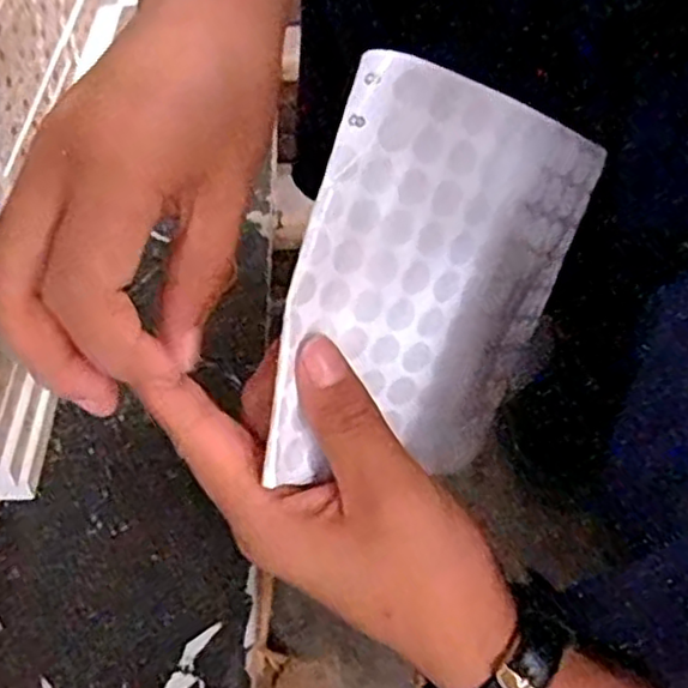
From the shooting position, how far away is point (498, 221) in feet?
0.804

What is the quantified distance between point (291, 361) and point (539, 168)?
9.7cm

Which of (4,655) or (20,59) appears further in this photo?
(20,59)

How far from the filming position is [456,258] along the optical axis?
0.795ft

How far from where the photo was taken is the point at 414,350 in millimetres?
249

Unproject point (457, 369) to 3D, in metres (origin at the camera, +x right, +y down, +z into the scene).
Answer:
(0.037, 0.009, 0.264)

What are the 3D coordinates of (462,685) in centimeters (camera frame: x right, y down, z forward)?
(3.3, 9.7, 22.7)

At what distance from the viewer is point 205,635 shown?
0.360m

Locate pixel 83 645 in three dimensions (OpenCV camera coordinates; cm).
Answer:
(-11.9, 13.8, 35.6)

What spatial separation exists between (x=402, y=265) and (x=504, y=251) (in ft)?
0.127

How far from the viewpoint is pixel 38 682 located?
1.126 feet

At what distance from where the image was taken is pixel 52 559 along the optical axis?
1.262 ft

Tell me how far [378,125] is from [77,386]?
0.354ft

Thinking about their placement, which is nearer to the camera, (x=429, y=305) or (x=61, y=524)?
(x=429, y=305)

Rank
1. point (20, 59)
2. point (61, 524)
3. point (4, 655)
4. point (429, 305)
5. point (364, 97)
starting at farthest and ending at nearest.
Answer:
1. point (20, 59)
2. point (61, 524)
3. point (4, 655)
4. point (429, 305)
5. point (364, 97)

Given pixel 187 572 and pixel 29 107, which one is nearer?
pixel 187 572

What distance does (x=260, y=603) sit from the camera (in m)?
0.381

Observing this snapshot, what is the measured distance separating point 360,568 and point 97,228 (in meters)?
0.116

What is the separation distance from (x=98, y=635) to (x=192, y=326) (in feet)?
0.662

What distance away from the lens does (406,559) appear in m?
0.222

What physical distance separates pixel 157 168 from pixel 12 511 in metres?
0.266

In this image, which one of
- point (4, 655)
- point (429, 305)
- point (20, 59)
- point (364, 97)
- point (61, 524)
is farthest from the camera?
point (20, 59)

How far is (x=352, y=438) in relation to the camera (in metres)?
0.224
